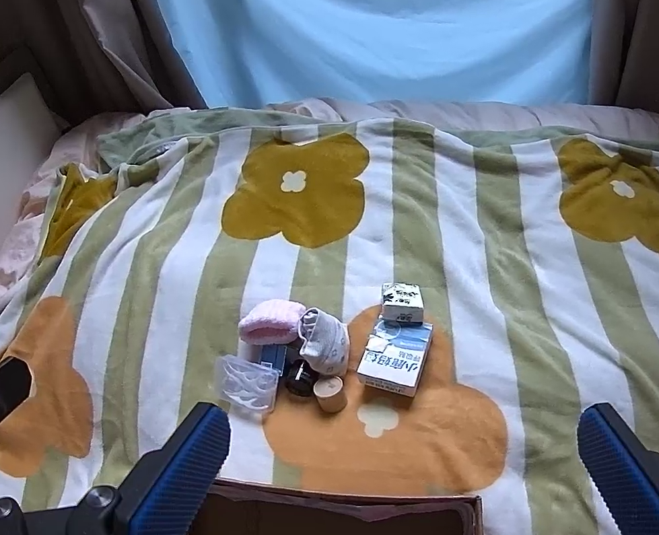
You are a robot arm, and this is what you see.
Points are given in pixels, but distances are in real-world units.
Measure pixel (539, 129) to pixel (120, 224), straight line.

Approximately 76.1 cm.

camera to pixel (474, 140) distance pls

Looks like 67.4 cm.

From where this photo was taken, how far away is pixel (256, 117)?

80.0 cm.

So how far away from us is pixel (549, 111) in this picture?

Its depth is about 71.6 cm.

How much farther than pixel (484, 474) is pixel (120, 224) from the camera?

30.6 cm more distance.

